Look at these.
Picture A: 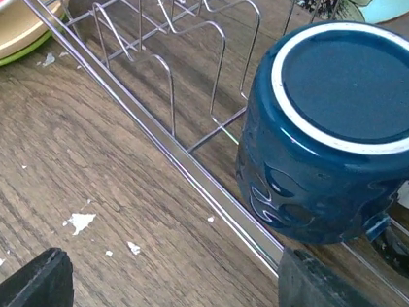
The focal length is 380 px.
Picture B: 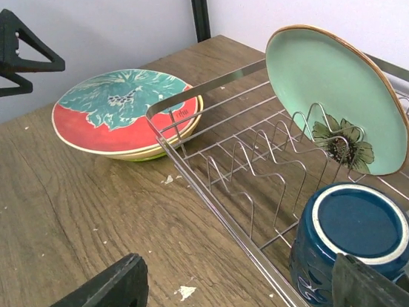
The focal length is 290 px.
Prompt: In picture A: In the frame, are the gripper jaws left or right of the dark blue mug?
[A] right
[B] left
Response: B

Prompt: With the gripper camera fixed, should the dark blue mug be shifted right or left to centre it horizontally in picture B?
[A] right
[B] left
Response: B

